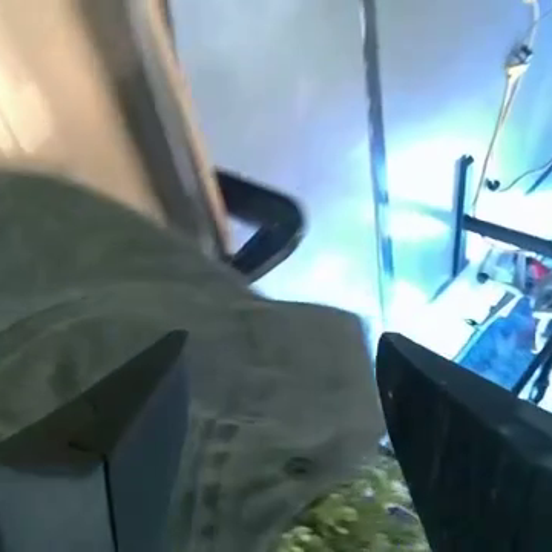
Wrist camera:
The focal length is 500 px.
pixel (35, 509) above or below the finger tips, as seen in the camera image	below
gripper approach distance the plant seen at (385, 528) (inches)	2.8
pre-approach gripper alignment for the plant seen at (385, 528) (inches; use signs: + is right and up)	(2.2, -5.0)
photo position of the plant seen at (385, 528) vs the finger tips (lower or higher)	lower
